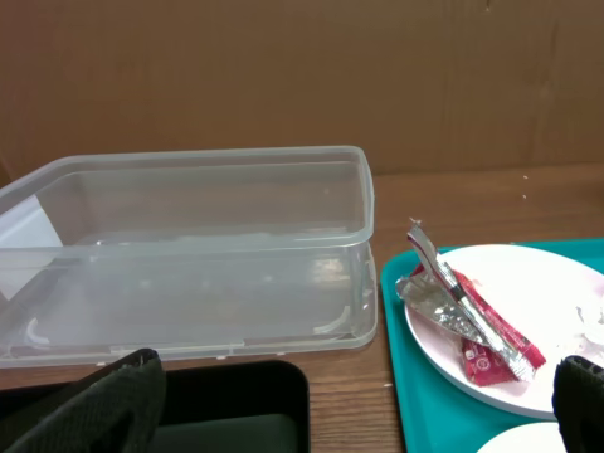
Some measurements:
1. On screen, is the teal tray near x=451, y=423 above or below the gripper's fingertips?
In the shot, the teal tray near x=451, y=423 is below the gripper's fingertips.
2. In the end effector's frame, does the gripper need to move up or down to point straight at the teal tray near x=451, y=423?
Go down.
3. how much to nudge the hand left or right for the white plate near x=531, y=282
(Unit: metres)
Something like 0.155 metres right.
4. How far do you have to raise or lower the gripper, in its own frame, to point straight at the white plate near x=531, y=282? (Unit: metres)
Move the gripper 0.135 metres down.
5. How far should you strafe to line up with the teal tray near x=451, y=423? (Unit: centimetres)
That's 5.8 centimetres right.
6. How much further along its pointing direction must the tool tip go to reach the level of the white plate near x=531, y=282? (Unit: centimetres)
About 24.0 centimetres along the axis.
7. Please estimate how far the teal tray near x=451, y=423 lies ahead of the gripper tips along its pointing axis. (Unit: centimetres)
10.9 centimetres from the fingertips.
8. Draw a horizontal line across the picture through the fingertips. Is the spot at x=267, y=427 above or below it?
In the picture, the spot at x=267, y=427 is below the fingertips.
